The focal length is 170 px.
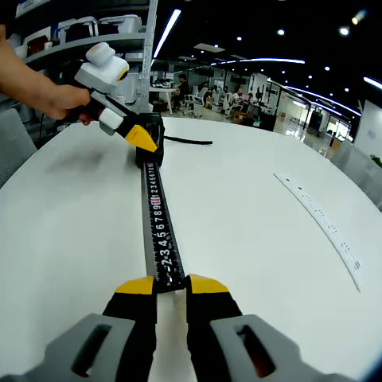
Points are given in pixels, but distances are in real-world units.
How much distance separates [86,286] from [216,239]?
141 millimetres

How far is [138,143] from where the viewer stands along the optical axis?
0.783 ft

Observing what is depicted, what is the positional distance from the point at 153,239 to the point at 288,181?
1.051 ft

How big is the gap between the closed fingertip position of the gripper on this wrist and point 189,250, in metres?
0.041

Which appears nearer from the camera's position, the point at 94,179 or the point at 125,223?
the point at 125,223

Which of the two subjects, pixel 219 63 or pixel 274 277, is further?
pixel 219 63

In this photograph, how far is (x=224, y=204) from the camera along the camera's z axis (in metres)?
0.232

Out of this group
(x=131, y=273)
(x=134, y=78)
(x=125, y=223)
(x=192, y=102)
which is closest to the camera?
(x=131, y=273)

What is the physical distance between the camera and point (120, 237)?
0.527 feet

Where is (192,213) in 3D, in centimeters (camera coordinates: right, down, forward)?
(0.2, 2.8, 20.7)

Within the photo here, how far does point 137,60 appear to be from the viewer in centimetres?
160.3

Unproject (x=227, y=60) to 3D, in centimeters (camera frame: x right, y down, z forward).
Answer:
(146.7, -476.8, 472.7)

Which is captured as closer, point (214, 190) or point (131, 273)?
point (131, 273)

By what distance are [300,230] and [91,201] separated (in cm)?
30.1

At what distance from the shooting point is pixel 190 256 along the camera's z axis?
15.7 centimetres

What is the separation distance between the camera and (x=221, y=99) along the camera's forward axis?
4.987 m

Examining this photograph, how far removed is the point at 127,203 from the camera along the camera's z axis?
204 mm

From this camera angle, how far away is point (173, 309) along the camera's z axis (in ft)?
0.366

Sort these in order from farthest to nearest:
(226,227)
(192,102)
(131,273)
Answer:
(192,102) > (226,227) > (131,273)

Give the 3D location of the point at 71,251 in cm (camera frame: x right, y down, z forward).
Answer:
(-11.9, 6.2, 13.1)

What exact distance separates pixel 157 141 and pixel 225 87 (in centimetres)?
637.6

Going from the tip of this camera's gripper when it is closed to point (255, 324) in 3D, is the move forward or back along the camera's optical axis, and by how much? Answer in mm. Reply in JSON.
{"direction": "back", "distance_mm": 74}

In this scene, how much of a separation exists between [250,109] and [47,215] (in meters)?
5.272

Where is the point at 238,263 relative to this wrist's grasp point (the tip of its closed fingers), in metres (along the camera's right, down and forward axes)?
(0.059, 0.008, 0.034)

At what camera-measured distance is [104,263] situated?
0.434ft

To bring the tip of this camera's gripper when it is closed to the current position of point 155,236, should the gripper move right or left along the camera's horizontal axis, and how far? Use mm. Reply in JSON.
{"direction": "left", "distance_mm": 23}

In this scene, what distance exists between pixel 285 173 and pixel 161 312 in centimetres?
38.1
